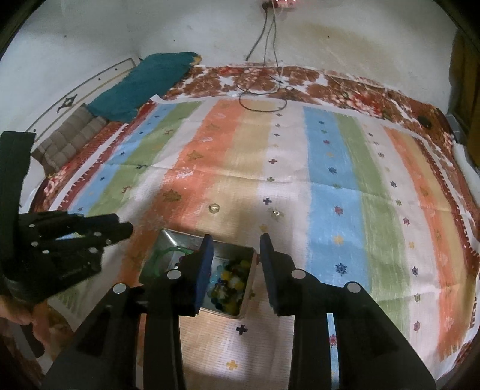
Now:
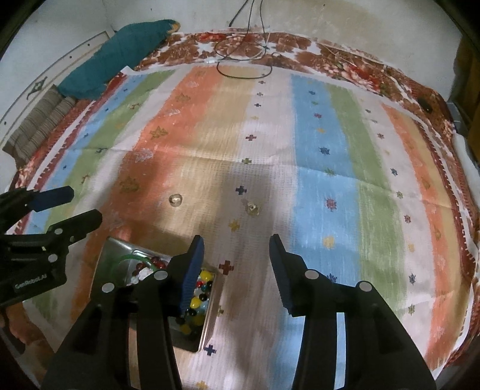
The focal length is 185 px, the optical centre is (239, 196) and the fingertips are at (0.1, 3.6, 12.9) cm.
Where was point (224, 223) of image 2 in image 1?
[254, 226]
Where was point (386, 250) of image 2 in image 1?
[388, 247]
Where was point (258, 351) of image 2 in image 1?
[285, 330]
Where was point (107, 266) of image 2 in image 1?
[153, 258]
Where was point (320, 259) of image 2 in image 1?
[332, 253]
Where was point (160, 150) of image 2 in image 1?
[198, 169]
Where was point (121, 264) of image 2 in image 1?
[165, 257]
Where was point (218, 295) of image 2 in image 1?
[252, 281]
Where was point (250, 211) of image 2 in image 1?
[275, 216]
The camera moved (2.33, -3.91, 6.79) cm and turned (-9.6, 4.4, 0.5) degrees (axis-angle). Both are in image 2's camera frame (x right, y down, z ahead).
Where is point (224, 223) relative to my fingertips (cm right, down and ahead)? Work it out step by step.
Match in image 1: (254, 226)
Lens distortion: small
Without the rotation = (254, 226) rotated by (9.6, -4.4, -0.5) degrees = (240, 195)
Shift in y = 195 - 223 = -28 px
Pixels from centre = 195 - 196 = -1 px
Depth = (focal length · move down - pixels from centre · move ahead) / shift = (185 · (-3.91) - (-1) · 6.79) / (-28) = (-723.35 - (-6.79)) / (-28) = -716.56 / (-28) = 25.6 cm
Right of the camera ≈ -2.0 cm
Down from the camera ≈ 3.9 cm
Offset = (right, down, depth) - fingertips = (-2.0, 3.9, 25.6) - (0.1, 3.6, 12.9) = (-2.1, 0.3, 12.7) cm
Between the fingers? no
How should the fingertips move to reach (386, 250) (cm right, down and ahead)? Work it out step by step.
Match in image 1: (388, 247)
Lens distortion: significant, but it mostly cancels in the depth
Without the rotation = (388, 247) rotated by (9.6, -4.4, -0.5) degrees = (362, 212)
Shift in y = 212 - 250 = -38 px
Pixels from centre = 212 - 196 = 16 px
Depth = (focal length · move down - pixels from centre · move ahead) / shift = (185 · (-3.91) - 16 · 6.79) / (-38) = (-723.35 - 108.64) / (-38) = -831.99 / (-38) = 21.9 cm
Right of the camera ≈ 23.9 cm
Down from the camera ≈ 8.8 cm
Offset = (right, down, depth) - fingertips = (23.9, 8.8, 21.9) - (0.1, 3.6, 12.9) = (23.8, 5.2, 9.0) cm
Between the fingers? no
